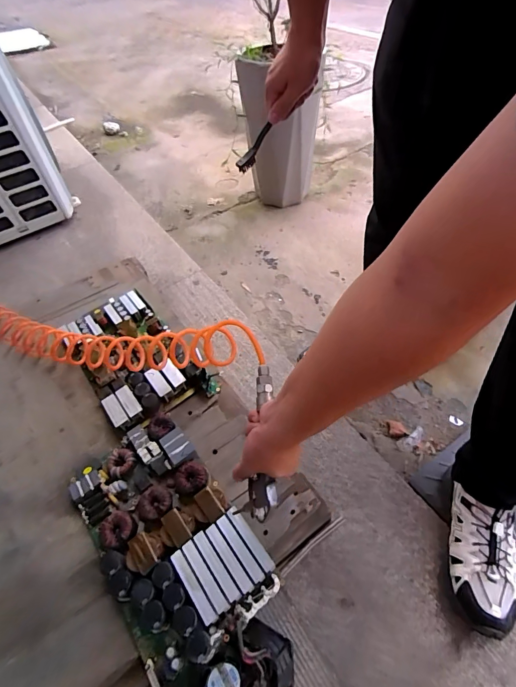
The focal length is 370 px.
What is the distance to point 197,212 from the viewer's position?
150.9 centimetres

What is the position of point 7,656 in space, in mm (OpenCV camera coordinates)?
(-333, 415, 516)

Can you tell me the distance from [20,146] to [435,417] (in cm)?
143.3

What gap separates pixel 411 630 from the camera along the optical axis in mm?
592

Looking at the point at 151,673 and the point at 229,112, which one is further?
the point at 229,112

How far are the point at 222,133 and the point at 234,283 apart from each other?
4.279 ft

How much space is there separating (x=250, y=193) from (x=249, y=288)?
0.583 meters

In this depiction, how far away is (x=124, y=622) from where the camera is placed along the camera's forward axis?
525mm

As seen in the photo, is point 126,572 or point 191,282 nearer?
point 126,572

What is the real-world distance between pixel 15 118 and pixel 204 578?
1300 mm

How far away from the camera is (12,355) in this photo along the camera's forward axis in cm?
81.7

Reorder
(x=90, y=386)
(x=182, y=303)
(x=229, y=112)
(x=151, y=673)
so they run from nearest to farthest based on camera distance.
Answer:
1. (x=151, y=673)
2. (x=90, y=386)
3. (x=182, y=303)
4. (x=229, y=112)

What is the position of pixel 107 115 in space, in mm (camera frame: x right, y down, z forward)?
(-963, -1468, 2268)

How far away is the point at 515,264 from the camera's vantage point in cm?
19.8

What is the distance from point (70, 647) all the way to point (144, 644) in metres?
0.100

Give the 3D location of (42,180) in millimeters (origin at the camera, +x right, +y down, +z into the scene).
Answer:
(-723, -549, 1204)

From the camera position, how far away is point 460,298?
222 mm

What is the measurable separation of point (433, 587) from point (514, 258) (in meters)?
0.639

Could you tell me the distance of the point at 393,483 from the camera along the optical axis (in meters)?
0.718

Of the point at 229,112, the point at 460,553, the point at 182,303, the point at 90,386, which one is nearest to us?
the point at 460,553

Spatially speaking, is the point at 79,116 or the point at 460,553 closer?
the point at 460,553

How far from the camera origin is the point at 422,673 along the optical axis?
1.843 feet

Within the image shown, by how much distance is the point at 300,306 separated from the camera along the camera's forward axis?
3.743 ft
